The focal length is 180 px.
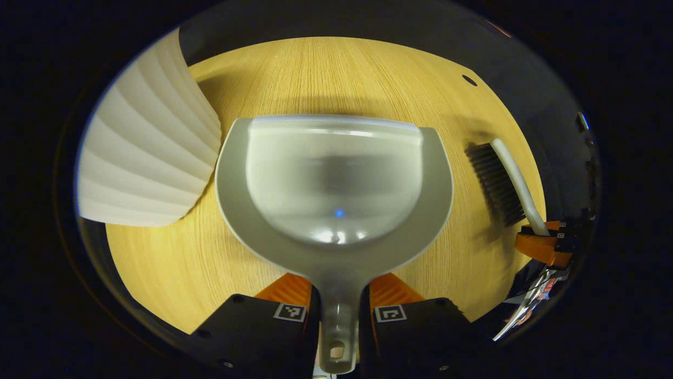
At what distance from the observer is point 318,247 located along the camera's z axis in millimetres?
134

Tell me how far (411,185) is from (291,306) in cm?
14.6

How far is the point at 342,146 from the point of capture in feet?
0.507

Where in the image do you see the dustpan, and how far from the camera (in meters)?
(338, 177), 0.153 meters

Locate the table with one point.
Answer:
(218, 264)

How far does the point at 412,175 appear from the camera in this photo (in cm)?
15.6

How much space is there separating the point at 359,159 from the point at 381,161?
20 millimetres

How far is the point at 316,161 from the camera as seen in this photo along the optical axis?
0.153 m

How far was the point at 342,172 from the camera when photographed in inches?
6.03

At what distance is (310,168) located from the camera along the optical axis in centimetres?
15.2

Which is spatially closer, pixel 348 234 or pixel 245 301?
pixel 245 301

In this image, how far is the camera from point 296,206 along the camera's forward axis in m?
0.147

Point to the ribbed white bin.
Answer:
(147, 161)

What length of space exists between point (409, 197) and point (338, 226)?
2.83 inches

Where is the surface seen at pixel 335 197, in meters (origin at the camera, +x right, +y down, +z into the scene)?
(-0.001, 0.007, 0.150)

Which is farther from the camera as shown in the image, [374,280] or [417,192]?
[417,192]

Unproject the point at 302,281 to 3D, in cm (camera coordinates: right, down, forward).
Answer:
(-2.3, 6.8, 9.8)

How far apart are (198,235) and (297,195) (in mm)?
139

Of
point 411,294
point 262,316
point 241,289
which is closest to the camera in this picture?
point 262,316

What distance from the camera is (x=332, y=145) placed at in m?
0.154
